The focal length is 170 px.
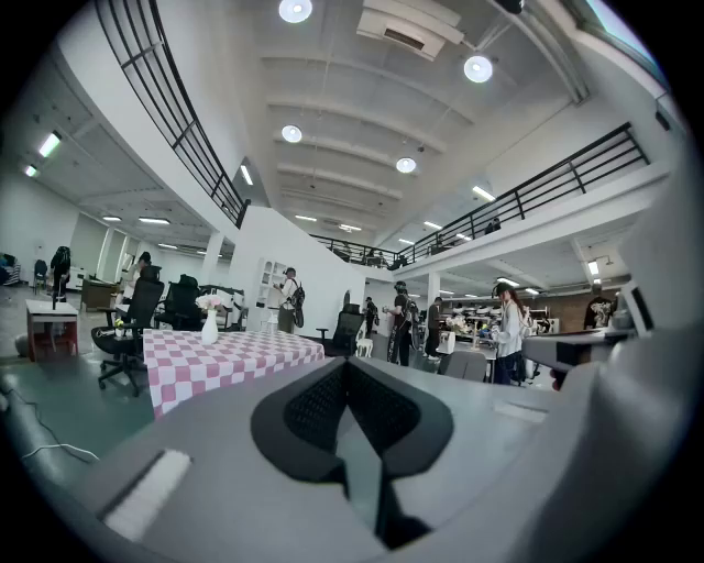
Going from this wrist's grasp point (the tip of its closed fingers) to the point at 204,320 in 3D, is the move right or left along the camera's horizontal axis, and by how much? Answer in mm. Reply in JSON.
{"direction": "left", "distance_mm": 2456}

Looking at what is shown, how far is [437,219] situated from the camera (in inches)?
230.81

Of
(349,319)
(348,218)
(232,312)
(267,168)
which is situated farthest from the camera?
(348,218)

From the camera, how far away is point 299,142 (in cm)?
425.6

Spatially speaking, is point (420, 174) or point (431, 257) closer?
point (431, 257)

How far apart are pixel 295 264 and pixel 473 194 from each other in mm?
6011

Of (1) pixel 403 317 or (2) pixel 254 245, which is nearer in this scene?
(1) pixel 403 317

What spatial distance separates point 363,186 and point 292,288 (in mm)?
4672

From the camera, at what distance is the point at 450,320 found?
5.199 ft

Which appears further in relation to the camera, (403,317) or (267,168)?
(267,168)

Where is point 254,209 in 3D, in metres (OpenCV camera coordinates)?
(-2.647, -2.028, 4.241)

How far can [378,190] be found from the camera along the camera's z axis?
227.13 inches

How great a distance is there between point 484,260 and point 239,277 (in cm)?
566.2

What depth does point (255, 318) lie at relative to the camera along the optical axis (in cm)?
336.1

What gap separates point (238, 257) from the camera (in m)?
3.908

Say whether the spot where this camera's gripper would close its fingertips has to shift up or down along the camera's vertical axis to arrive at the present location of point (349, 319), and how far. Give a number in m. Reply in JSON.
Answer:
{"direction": "down", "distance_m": 0.618}

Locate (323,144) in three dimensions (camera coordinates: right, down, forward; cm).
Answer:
(-67.7, -411.8, 421.2)

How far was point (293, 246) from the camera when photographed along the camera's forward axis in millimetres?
4182

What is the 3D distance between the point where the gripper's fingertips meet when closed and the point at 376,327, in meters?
6.898

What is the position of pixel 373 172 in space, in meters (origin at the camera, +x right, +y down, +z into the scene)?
(0.961, -3.799, 5.221)

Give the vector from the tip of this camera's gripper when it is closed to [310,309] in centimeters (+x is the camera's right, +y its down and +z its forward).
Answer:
(-88.2, 69.2, 388.4)

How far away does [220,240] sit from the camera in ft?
11.167

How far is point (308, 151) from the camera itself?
4.615 metres

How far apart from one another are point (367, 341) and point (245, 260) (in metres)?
3.623

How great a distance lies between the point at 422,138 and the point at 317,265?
4.736 metres

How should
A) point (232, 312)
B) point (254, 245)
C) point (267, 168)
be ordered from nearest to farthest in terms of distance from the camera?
point (232, 312) < point (254, 245) < point (267, 168)

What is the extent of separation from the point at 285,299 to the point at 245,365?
2.698m
